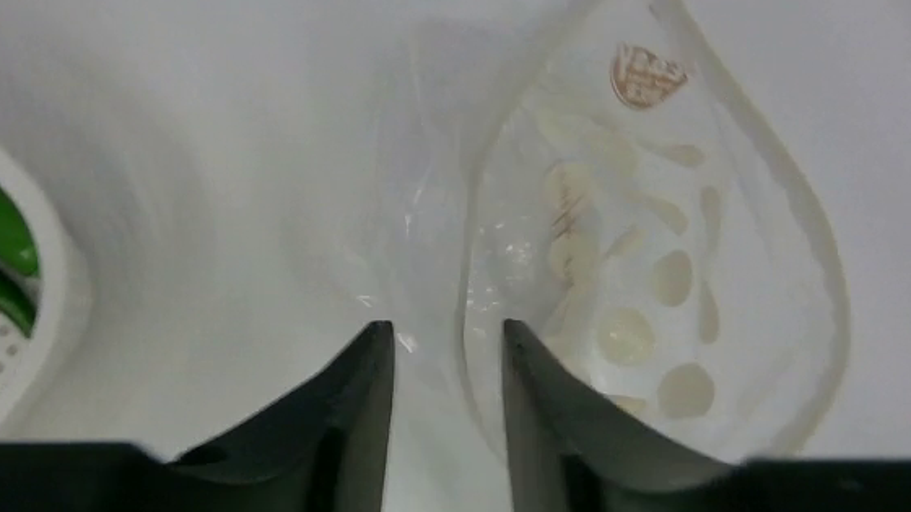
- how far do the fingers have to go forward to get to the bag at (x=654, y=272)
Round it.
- About 0.15 m along the axis.
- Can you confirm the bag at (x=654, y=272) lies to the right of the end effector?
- Yep
